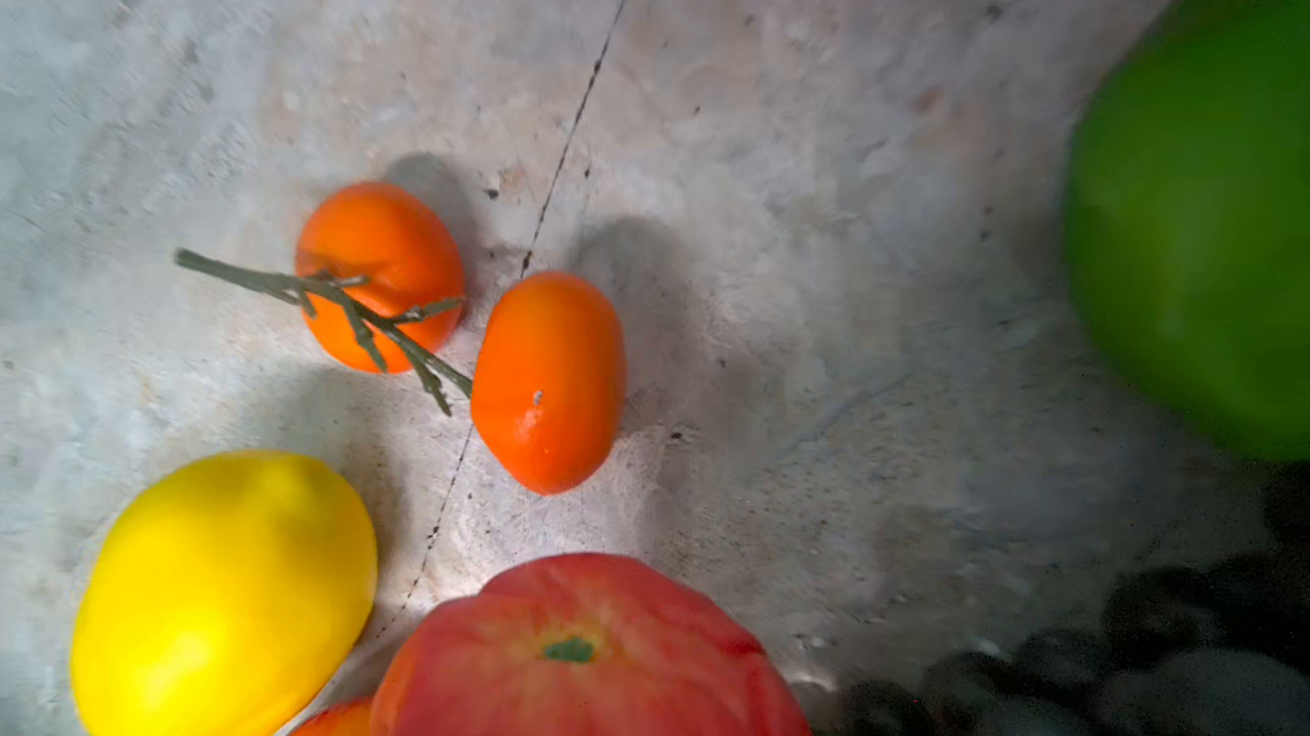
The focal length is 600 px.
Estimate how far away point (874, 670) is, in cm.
13.4
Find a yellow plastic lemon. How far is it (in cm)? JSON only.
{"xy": [228, 601], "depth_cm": 12.9}
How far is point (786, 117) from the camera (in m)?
0.129
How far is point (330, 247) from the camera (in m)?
0.138
